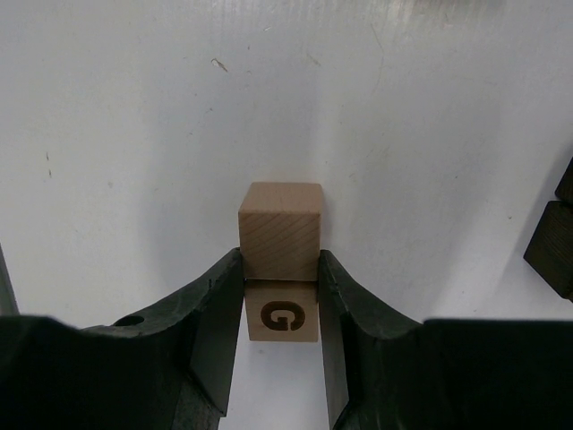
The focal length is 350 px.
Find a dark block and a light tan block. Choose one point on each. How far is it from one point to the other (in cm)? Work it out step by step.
Dark block: pixel (550, 250), depth ~ 14.2 cm
Light tan block: pixel (279, 214), depth ~ 12.4 cm
Difference across the image ~ 11.1 cm
Depth difference = 14.2 - 12.4 = 1.8 cm
Distance = sqrt(difference across the image**2 + depth difference**2) = sqrt(11.1**2 + 1.8**2) = 11.2 cm
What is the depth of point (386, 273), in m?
0.17
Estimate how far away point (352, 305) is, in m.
0.09
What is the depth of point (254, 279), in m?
0.14
